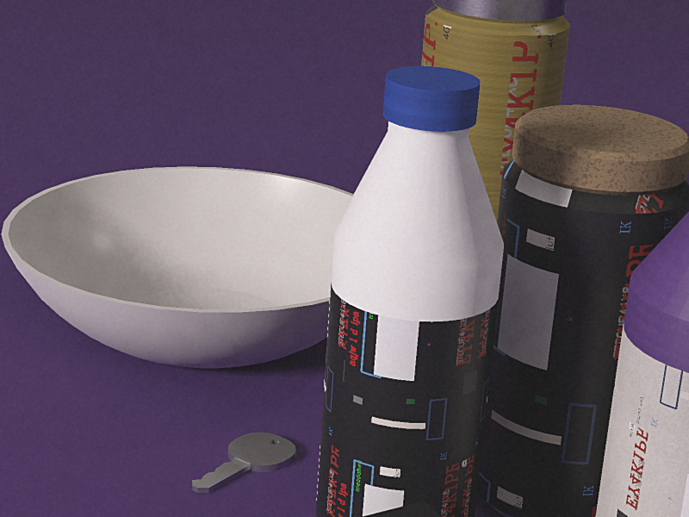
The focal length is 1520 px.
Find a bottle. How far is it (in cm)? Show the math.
Location: (412, 311)
Opposite edges: (400, 506), (431, 66)
Size in pixels = √((431 − 400)² + (506 − 66)²) = 441 px
Real size ≈ 14.5 cm
Depth = focal length × real size ÷ size in pixels = 1520 × 14.5 ÷ 441 = 50.0 cm
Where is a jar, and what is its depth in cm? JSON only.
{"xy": [570, 295], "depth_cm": 52.9}
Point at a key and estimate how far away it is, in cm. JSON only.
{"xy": [249, 458], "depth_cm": 60.1}
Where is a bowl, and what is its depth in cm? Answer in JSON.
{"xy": [184, 261], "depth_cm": 76.9}
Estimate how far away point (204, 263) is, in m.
0.771
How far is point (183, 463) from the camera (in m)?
0.601
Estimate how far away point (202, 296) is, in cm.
74.6
